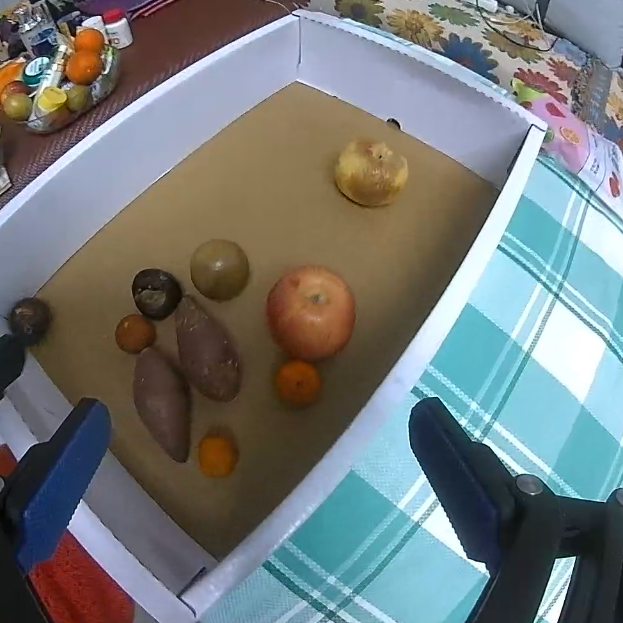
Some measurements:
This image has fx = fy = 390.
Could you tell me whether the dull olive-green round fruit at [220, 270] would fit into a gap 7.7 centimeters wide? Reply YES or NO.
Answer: YES
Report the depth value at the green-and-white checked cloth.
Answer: It's roughly 27.7 centimeters from the lens.
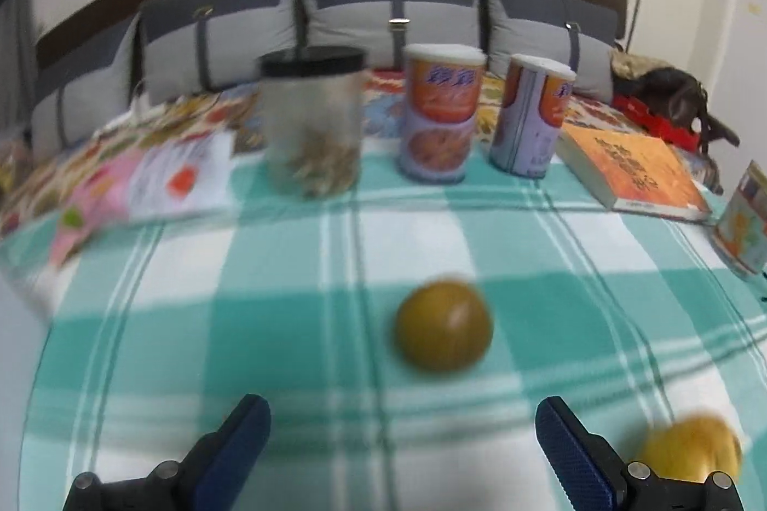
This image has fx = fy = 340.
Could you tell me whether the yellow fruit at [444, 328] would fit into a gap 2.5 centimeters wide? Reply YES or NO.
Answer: NO
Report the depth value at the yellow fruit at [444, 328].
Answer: It's roughly 14.6 centimeters from the lens.
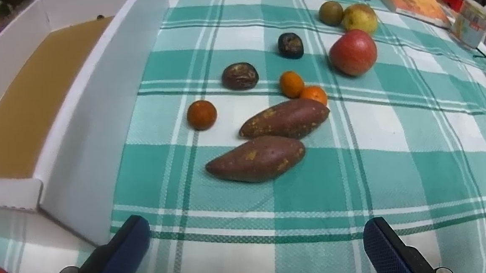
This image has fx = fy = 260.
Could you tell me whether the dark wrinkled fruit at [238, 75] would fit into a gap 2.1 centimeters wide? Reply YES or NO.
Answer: NO
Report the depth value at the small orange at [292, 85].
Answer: It's roughly 29.5 centimeters from the lens.
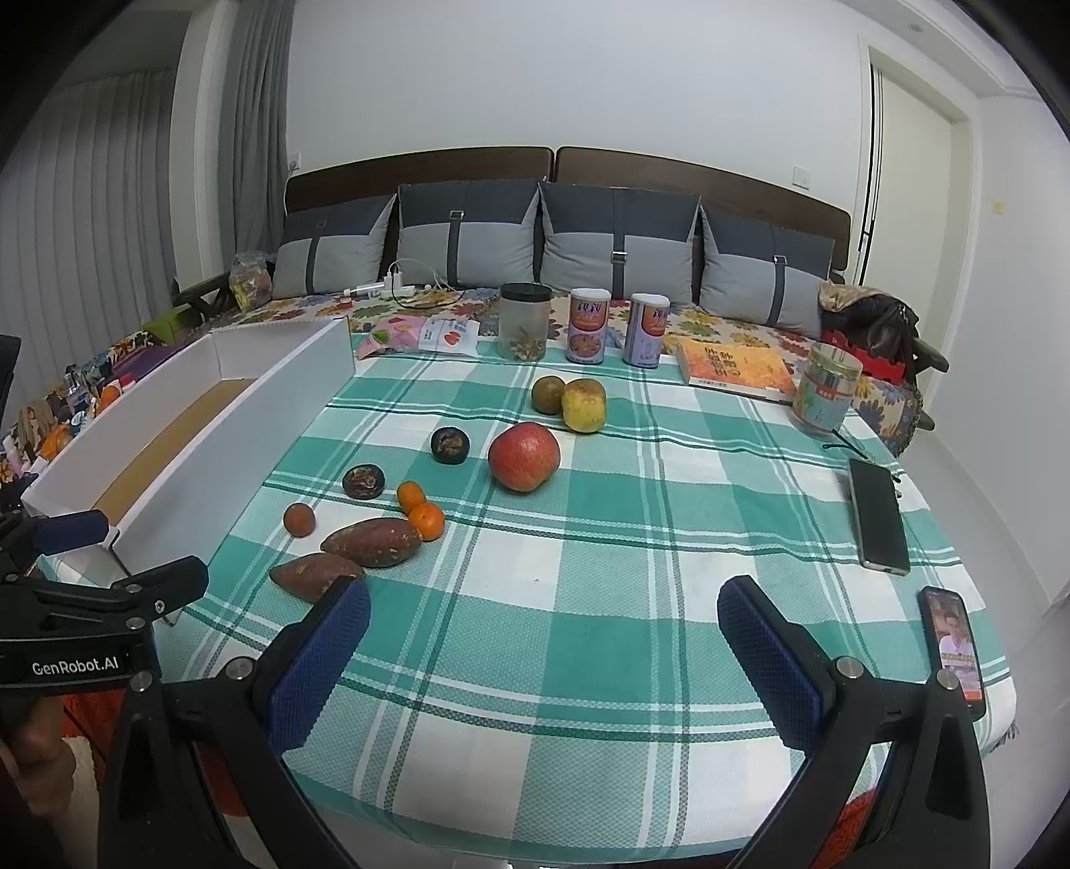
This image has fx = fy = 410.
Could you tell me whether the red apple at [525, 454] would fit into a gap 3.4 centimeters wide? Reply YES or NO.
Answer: NO
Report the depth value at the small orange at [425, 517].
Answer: It's roughly 33.8 centimeters from the lens.
